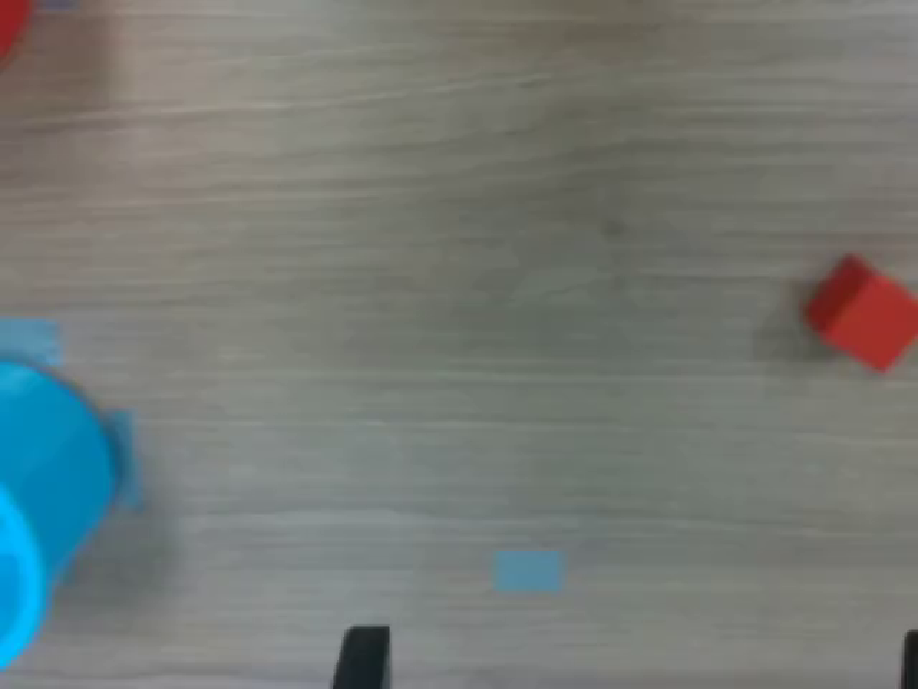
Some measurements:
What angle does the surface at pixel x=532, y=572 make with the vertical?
about 90°
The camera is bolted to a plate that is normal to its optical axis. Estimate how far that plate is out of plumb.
about 69°
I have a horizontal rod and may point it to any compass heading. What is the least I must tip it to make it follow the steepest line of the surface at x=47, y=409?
about 86°
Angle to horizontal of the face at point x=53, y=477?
about 83°
